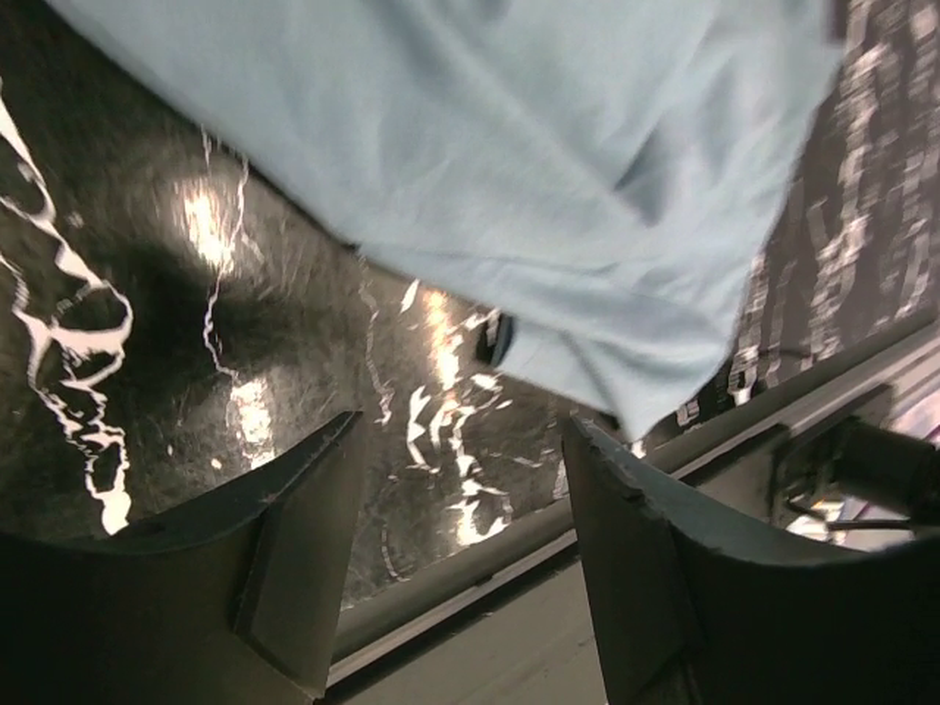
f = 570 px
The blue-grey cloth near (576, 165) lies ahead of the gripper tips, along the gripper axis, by 14 cm.
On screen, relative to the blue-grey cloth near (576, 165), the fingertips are lower.
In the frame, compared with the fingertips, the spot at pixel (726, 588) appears lower.
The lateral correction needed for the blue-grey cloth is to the right.
